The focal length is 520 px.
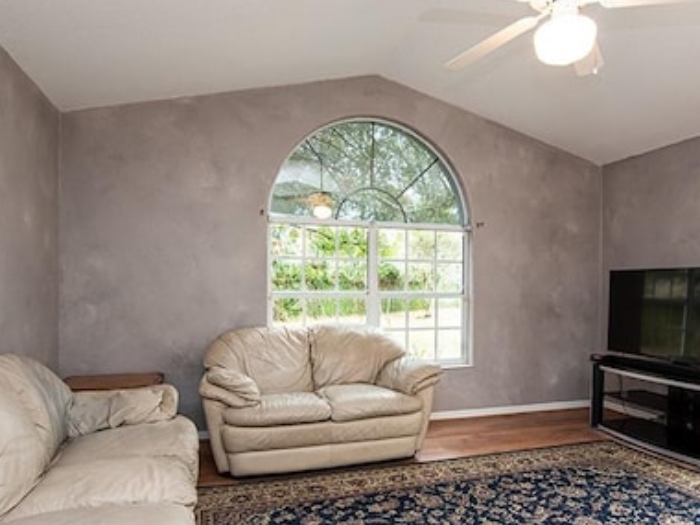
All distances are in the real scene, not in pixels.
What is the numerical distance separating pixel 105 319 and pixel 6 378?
173cm

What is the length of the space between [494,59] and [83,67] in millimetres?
2783

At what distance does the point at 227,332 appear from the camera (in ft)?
13.2

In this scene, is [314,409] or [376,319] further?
[376,319]

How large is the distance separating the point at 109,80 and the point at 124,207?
0.93m

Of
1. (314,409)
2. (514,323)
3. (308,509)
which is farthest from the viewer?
(514,323)

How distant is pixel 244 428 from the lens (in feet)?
10.6

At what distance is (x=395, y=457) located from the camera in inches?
138

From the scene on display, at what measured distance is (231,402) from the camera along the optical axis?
3.24m

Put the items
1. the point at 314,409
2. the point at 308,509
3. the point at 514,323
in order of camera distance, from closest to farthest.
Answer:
the point at 308,509
the point at 314,409
the point at 514,323

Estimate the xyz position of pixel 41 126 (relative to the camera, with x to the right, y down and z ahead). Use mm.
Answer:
(-2075, -909, 3610)

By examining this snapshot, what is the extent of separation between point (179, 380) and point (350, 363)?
1360mm

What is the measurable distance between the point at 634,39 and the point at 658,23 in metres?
0.21

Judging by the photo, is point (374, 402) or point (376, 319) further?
point (376, 319)

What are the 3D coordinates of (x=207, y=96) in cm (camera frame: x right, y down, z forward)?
(-114, -132, 427)

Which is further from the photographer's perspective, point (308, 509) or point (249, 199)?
point (249, 199)

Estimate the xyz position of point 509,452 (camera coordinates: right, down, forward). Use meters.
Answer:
(1.17, 1.39, 3.72)

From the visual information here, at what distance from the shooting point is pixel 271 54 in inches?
146

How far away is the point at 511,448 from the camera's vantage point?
12.5 ft

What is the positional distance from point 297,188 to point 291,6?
168 centimetres

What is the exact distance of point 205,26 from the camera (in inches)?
123

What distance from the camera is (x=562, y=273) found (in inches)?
203

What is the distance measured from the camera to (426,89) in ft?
15.5
